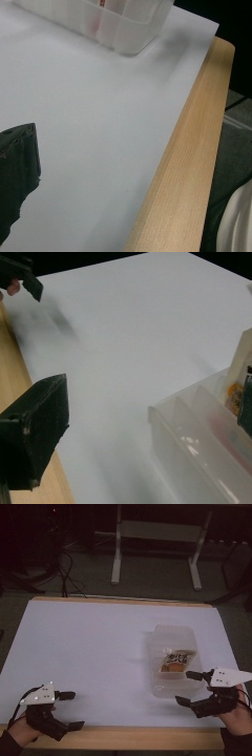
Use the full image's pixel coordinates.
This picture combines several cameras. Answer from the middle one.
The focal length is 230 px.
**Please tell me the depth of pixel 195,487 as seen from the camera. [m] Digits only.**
0.158

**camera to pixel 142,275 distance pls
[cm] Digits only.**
53.7

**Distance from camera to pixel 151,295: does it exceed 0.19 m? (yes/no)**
Yes.

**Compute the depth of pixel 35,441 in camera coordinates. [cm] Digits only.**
6.8

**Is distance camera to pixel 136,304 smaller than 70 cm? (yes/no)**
Yes.

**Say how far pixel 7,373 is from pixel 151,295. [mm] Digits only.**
307

